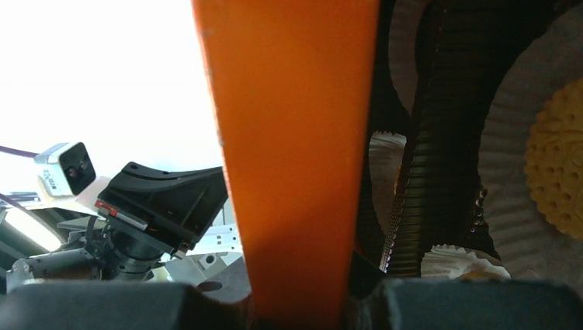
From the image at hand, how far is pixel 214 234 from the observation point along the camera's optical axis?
0.622m

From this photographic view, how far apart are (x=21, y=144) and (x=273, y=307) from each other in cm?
97.1

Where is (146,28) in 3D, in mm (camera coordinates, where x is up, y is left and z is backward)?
(244, 259, -618)

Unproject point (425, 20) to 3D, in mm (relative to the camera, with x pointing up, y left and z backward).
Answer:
(93, -86, -215)

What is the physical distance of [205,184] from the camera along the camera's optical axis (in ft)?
1.097

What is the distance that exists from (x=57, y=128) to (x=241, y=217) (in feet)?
2.929

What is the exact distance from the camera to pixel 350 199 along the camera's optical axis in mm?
56

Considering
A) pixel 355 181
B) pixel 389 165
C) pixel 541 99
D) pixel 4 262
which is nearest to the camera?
pixel 355 181

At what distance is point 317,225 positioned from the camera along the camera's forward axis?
0.061m

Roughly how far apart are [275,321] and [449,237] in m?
0.171

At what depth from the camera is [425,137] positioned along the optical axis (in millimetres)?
179

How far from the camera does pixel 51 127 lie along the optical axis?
0.778m

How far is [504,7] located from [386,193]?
19.9cm

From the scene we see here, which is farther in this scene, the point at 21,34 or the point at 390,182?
the point at 21,34

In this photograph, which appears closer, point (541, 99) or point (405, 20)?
point (541, 99)

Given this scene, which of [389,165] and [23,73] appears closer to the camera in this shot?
[389,165]

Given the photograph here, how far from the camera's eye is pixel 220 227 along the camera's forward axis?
24.43 inches

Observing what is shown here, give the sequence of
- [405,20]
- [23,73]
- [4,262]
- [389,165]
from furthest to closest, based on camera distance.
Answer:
[4,262], [23,73], [389,165], [405,20]

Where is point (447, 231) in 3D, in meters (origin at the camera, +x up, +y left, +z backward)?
(-0.043, -0.100, -0.208)

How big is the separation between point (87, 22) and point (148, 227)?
462 mm

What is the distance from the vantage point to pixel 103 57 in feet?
2.145

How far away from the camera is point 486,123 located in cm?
15.8
